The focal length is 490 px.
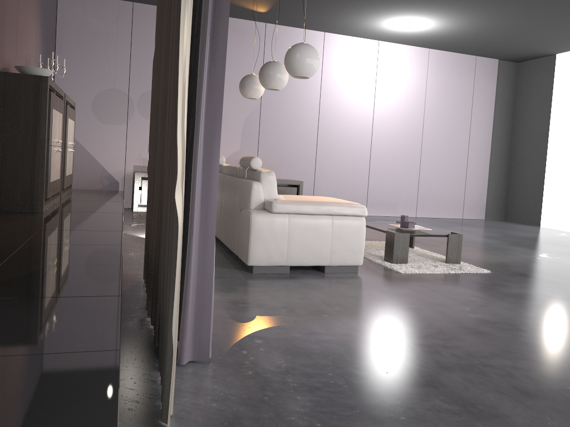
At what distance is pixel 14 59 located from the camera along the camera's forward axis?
449 centimetres

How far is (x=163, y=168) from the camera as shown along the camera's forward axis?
2.05m

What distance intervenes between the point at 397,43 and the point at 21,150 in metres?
6.48

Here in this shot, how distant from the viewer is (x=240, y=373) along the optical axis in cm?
190

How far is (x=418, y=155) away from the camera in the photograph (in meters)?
8.77

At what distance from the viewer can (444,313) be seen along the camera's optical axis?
2.89 m

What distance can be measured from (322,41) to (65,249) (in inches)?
252

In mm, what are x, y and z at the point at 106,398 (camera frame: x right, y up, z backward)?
(-375, -442, -1037)

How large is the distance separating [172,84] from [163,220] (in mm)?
492

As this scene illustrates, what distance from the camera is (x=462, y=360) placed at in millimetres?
2180

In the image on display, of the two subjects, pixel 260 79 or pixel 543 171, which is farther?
pixel 543 171

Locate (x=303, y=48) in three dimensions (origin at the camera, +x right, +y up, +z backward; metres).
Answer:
(0.15, 1.17, -4.09)

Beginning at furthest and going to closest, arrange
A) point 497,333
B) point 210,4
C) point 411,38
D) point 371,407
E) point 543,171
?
point 543,171, point 411,38, point 497,333, point 210,4, point 371,407

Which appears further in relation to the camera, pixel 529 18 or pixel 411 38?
pixel 411 38

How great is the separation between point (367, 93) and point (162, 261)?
23.3 ft

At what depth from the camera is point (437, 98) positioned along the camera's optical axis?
8812mm

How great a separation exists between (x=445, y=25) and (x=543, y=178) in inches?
134

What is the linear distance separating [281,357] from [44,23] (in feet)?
18.1

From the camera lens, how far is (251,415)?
5.23ft

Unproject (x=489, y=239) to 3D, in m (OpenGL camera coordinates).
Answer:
(2.65, -0.66, -6.40)

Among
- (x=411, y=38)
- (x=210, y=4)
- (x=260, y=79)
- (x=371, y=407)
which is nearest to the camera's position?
(x=371, y=407)

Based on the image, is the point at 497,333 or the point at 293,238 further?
the point at 293,238

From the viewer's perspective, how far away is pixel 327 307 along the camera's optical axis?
2857 mm
